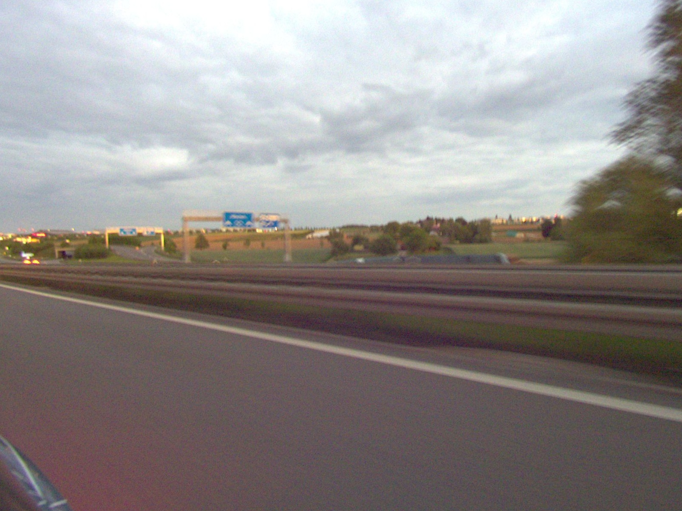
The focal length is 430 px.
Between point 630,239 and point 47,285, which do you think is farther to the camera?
point 630,239

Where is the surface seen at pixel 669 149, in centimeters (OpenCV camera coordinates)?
(3550, -1118, 4440)

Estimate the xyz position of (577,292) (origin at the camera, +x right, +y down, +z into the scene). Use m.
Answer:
(4.48, 0.69, 7.86)

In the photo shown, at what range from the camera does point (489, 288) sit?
9.08 m

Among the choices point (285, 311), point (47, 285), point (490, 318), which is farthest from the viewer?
point (47, 285)

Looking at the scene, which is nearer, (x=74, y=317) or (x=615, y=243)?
(x=74, y=317)

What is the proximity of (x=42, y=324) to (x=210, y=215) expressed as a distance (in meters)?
56.3

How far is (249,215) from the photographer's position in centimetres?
6848

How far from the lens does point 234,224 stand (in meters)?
67.0

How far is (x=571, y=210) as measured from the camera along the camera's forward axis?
4725cm

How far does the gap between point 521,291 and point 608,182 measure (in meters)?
45.5

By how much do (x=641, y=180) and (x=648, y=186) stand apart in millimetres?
1851

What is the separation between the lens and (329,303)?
327 inches

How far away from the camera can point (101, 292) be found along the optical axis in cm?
1900

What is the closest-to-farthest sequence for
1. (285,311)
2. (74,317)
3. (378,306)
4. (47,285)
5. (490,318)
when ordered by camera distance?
(490,318)
(378,306)
(285,311)
(74,317)
(47,285)

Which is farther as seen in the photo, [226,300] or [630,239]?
[630,239]

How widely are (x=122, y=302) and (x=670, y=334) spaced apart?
15.3 m

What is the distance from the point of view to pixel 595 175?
158 feet

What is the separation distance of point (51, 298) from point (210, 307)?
35.0 feet

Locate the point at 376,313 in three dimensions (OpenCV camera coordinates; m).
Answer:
(0.78, 1.24, 9.30)

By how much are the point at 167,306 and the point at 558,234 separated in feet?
151

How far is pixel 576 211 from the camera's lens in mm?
50570

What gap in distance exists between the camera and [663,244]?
46.2 meters
